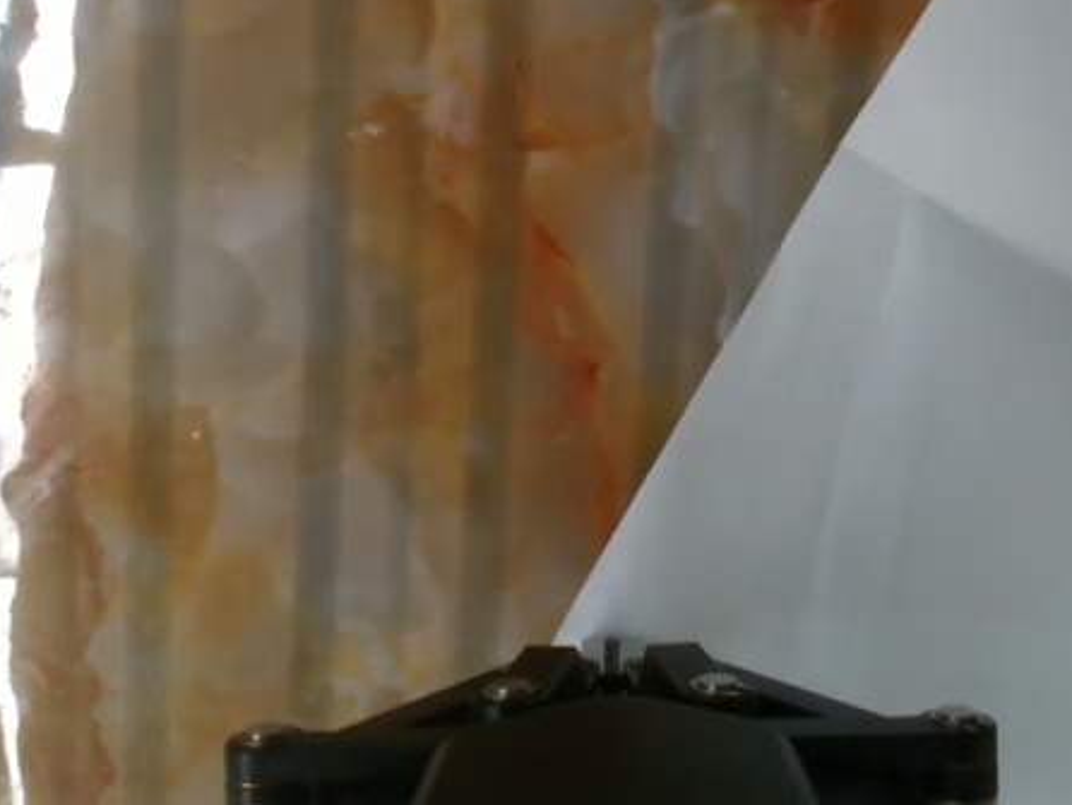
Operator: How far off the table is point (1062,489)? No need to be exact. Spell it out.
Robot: Zero inches.
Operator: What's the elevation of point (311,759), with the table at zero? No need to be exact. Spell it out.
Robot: Six inches.
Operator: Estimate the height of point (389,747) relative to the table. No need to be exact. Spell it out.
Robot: Six inches.
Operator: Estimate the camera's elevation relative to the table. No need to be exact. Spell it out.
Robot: Ten inches.
